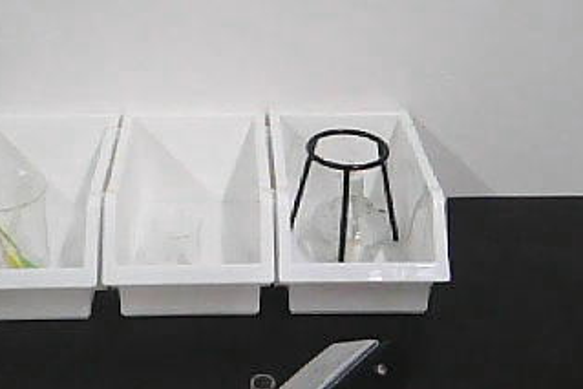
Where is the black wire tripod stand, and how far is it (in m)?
(311, 147), 0.988 m
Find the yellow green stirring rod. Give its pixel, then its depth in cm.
(17, 258), 89.9 cm
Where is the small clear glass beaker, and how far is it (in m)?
(176, 249), 0.922 m
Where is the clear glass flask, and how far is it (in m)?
(368, 232), 0.917 m
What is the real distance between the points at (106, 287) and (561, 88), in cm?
54.3
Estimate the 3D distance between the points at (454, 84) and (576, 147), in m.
0.17
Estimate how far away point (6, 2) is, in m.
0.93
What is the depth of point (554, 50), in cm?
97.1
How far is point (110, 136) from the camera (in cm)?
94.9
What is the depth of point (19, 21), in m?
0.94
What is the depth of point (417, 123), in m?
0.99
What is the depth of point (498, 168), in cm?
102.3
